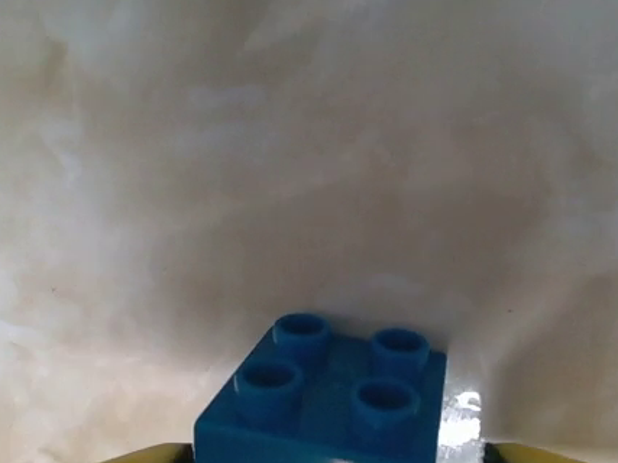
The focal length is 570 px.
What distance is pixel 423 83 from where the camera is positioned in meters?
0.085

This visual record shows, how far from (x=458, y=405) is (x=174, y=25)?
0.080m

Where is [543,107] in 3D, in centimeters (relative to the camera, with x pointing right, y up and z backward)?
(3.4, 1.8, -8.1)

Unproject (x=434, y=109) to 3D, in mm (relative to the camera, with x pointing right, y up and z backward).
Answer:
(19, 18, -86)

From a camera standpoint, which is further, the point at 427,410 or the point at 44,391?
the point at 44,391

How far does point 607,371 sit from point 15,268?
0.366ft

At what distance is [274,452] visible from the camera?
7.3 centimetres

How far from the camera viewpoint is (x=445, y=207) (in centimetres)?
8.9

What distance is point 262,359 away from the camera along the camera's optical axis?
8.3cm

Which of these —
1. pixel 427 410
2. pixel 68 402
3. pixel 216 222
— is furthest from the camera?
pixel 68 402

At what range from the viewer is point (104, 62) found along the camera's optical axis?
0.323 ft

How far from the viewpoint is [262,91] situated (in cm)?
9.2

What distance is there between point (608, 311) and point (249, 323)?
61 mm

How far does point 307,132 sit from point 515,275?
1.59 inches

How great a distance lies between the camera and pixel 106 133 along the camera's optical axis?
102 millimetres

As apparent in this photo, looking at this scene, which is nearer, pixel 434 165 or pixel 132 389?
pixel 434 165

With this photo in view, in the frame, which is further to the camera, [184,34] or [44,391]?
[44,391]

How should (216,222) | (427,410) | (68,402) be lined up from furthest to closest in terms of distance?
(68,402) → (216,222) → (427,410)

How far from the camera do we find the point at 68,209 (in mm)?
109

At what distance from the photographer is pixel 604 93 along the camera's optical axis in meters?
0.079

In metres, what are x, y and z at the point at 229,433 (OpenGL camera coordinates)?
(-0.010, -0.027, -0.074)

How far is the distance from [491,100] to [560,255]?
0.086 ft

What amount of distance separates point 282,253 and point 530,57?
50 millimetres
